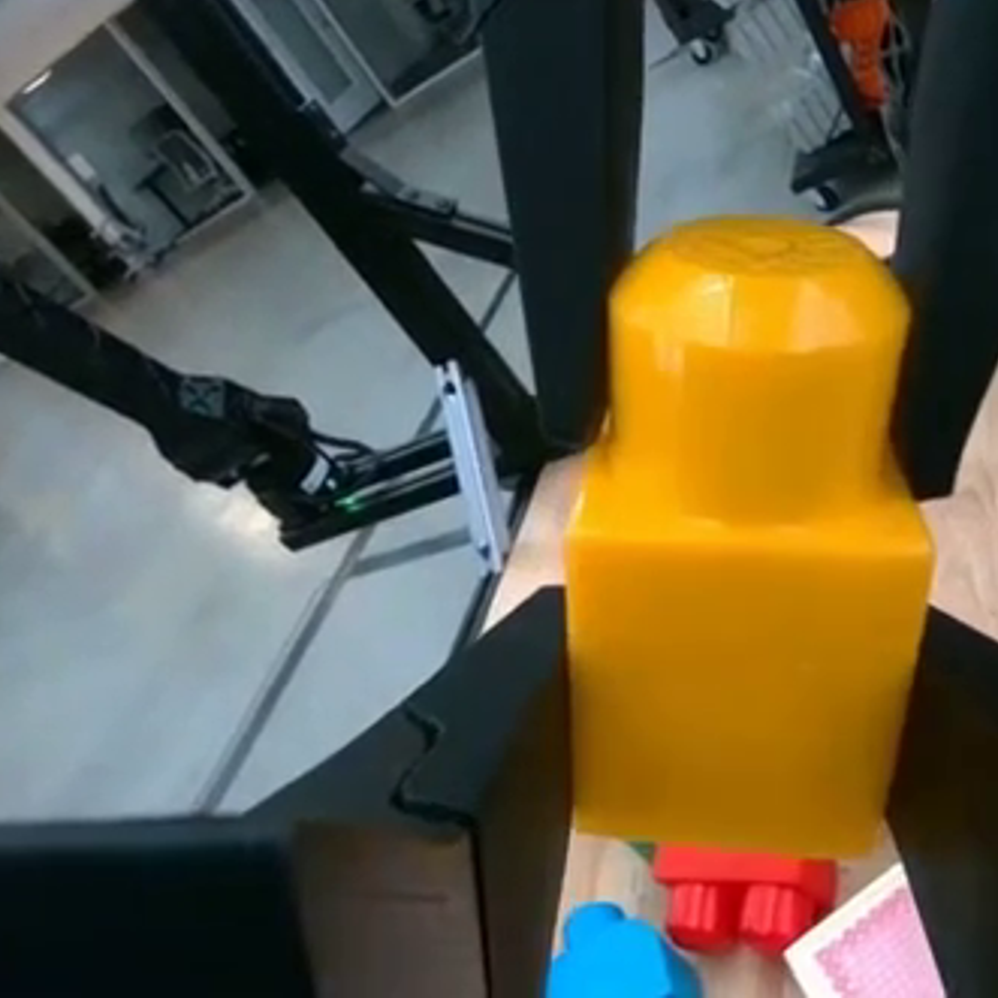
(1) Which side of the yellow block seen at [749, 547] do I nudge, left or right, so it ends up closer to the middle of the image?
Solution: right
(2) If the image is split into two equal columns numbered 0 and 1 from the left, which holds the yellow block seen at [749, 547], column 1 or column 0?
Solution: column 1
